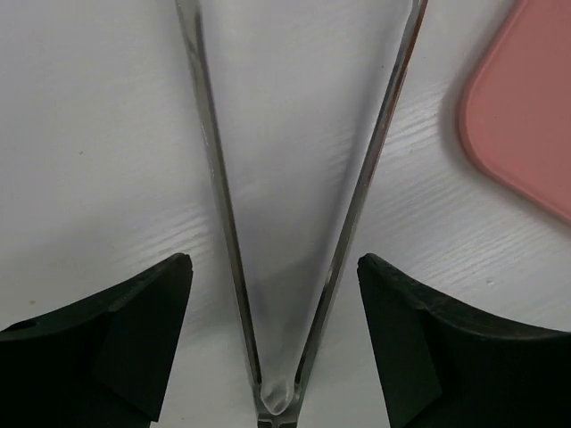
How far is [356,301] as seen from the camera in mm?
184

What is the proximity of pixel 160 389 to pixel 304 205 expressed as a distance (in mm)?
103

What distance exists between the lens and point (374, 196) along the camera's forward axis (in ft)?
0.584

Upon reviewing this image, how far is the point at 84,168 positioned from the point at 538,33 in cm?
23.4

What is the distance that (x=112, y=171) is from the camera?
0.176m

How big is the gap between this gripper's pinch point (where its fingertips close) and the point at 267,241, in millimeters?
31

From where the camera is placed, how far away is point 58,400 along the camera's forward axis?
0.066 m

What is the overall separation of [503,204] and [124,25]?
21.1cm

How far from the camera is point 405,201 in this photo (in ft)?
0.585

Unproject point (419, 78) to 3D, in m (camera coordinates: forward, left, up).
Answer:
(0.172, -0.065, 0.070)

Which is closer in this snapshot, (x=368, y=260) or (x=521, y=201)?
(x=368, y=260)

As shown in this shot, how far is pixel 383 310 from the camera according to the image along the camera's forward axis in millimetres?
112

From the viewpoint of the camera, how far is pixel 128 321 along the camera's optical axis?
0.091 meters

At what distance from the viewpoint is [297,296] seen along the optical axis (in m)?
0.183

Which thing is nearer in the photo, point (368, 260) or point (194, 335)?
point (368, 260)

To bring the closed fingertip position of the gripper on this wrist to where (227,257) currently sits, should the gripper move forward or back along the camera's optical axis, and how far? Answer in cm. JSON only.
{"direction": "forward", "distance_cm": 3.1}

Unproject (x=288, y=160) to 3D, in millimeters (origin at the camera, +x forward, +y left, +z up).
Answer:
(176, 0, 29)

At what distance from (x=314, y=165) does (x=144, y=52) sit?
0.100 m

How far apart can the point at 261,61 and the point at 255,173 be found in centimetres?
5.5

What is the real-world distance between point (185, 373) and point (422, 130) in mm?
178

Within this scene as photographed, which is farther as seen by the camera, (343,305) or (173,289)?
(343,305)

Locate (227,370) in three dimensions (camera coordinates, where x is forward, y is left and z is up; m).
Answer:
(0.187, 0.032, -0.081)

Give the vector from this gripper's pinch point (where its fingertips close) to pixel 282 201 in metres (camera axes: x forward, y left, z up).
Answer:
(0.028, -0.003, 0.025)

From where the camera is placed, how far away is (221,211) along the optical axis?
0.585 feet

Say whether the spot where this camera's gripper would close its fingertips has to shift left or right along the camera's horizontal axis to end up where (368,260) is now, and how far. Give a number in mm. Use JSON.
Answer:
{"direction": "right", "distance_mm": 37}
